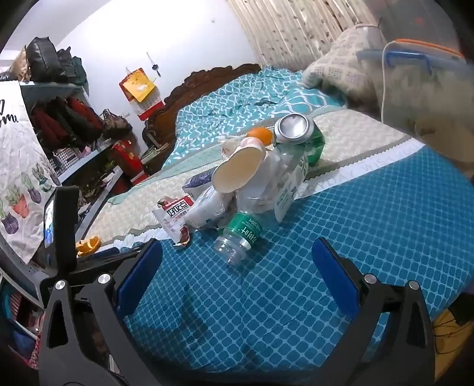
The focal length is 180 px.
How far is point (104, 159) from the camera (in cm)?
169.8
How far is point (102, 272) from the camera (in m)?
0.116
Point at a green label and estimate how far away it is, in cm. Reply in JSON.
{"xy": [242, 224], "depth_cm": 21.2}
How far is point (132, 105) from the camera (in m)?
1.917
